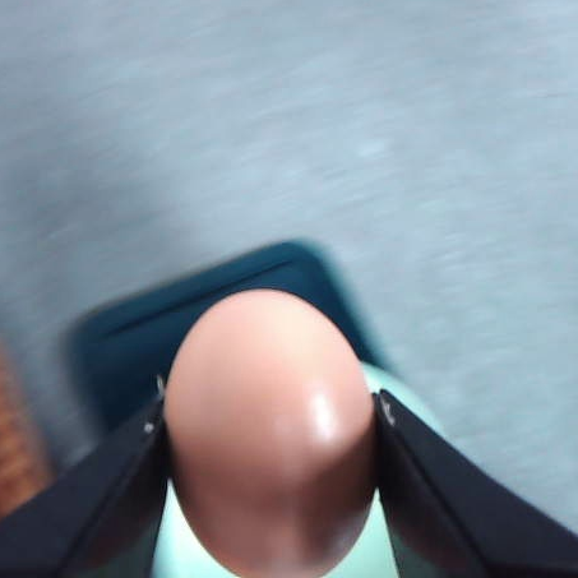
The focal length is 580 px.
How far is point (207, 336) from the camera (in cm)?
11.3
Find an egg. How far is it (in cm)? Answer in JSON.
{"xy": [271, 408], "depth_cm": 10.3}
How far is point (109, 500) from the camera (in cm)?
8.6
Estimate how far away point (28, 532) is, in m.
0.08
